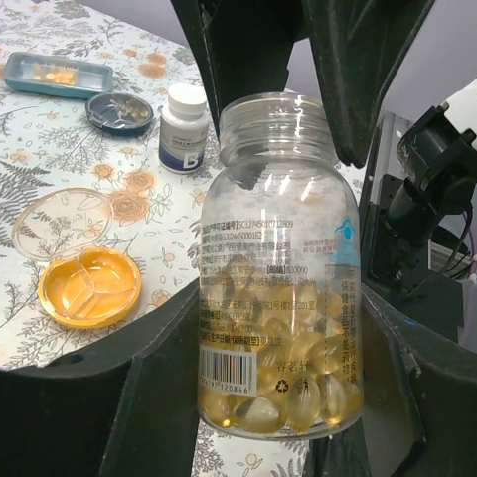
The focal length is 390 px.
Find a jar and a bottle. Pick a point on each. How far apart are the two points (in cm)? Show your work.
Jar: at (280, 360), depth ≈ 9.7 cm
Bottle: at (184, 116), depth ≈ 39.5 cm
Offset across the image ≈ 18.7 cm
Depth offset = 39.5 - 9.7 = 29.8 cm
Straight-line distance = √(offset across the image² + depth offset²) = √(18.7² + 29.8²) = 35.2 cm
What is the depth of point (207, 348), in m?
0.11
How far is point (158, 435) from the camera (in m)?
0.09
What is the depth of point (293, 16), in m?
0.17
